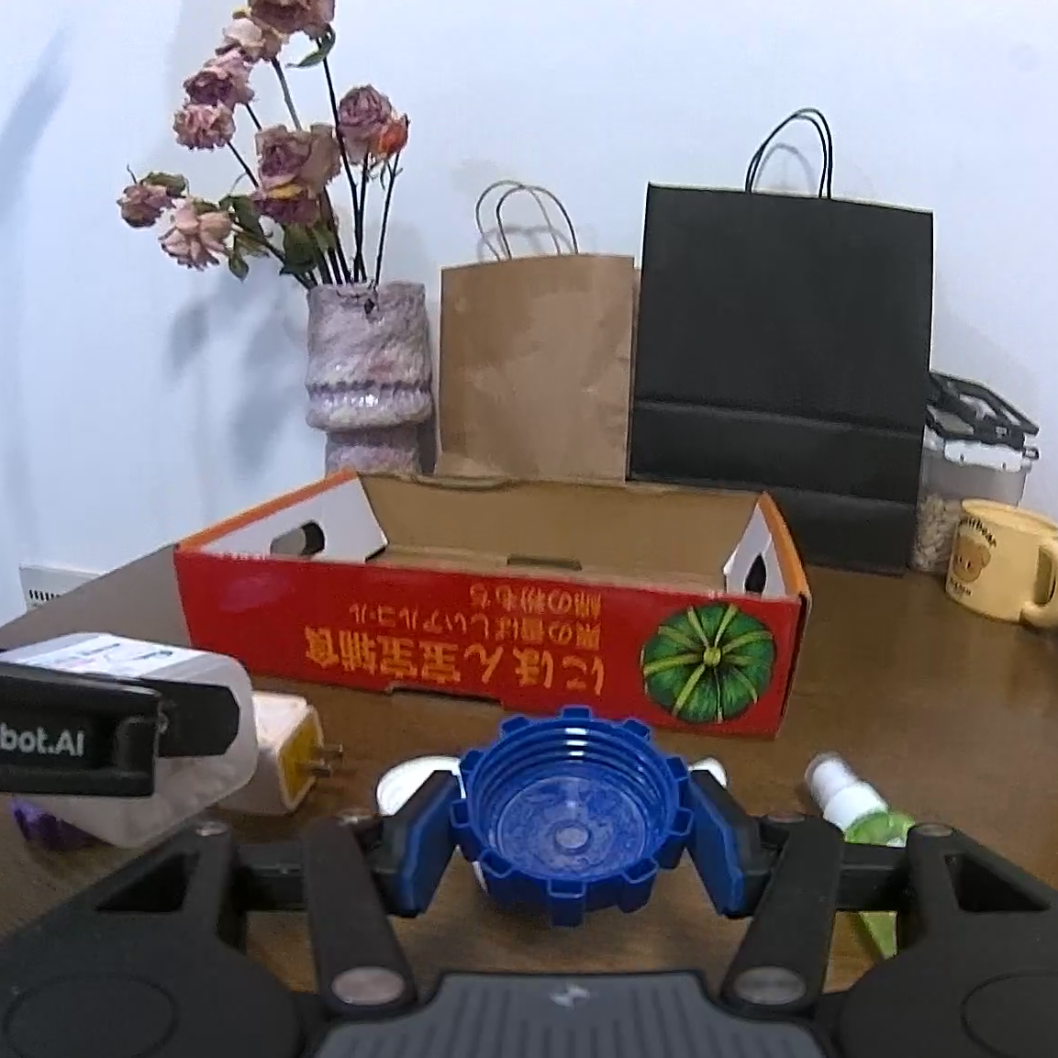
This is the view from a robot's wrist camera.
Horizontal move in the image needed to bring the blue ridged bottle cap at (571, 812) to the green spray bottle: right.
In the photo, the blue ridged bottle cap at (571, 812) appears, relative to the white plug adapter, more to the right.
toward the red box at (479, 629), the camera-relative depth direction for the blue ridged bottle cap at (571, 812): farther
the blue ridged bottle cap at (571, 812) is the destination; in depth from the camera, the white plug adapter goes closer
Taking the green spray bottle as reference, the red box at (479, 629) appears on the left side in the photo.
